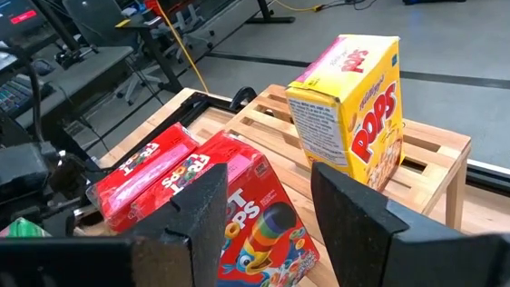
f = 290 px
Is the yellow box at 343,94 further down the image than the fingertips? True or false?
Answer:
False.
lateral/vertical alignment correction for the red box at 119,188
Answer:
0.087 m to the left, then 0.043 m down.
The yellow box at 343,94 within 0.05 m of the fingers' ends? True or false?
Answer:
False.
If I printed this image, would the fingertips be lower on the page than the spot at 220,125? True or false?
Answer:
True.
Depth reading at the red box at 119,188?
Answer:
~0.177 m.
